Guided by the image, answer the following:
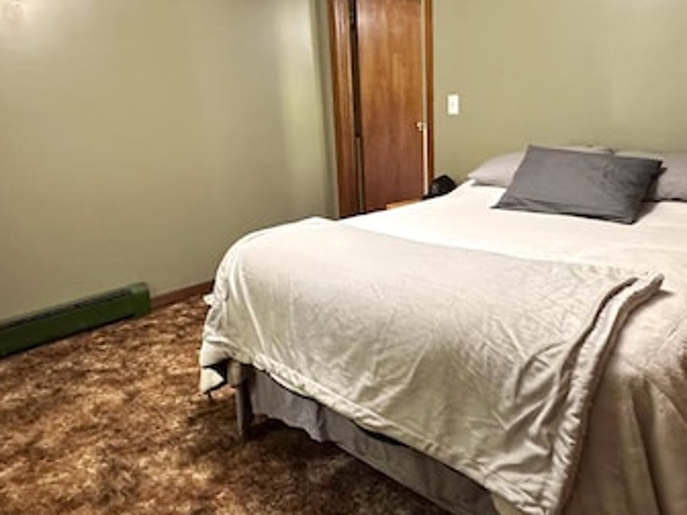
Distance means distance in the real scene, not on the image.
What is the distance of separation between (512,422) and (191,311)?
2561 millimetres

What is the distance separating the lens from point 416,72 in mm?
4555

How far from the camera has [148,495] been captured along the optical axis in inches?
70.9

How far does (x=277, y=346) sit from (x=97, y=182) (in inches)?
76.0

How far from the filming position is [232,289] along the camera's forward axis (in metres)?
1.87

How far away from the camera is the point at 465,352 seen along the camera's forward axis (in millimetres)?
1214

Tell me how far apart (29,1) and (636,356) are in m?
3.09

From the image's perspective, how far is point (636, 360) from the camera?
3.41ft

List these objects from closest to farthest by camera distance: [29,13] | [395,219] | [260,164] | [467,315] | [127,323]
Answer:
[467,315]
[395,219]
[29,13]
[127,323]
[260,164]

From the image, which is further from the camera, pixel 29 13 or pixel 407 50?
pixel 407 50

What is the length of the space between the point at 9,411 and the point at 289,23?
9.56ft

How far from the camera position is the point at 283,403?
6.15ft

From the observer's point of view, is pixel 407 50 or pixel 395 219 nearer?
pixel 395 219

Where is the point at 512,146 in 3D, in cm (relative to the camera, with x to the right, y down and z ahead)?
(100, -67, 310)

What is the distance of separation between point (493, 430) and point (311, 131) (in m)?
3.23

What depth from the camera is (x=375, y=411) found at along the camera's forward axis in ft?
4.72

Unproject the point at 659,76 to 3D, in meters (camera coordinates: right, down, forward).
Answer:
(1.53, -0.88, 2.49)

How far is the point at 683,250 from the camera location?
1635mm

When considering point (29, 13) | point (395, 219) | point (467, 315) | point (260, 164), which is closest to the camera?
point (467, 315)

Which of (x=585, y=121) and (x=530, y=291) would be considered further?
(x=585, y=121)

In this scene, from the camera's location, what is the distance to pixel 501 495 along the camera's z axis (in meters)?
1.17

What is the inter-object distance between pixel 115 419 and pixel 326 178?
2.54m

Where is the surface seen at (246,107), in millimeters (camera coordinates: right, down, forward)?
(-663, -1047, 3625)
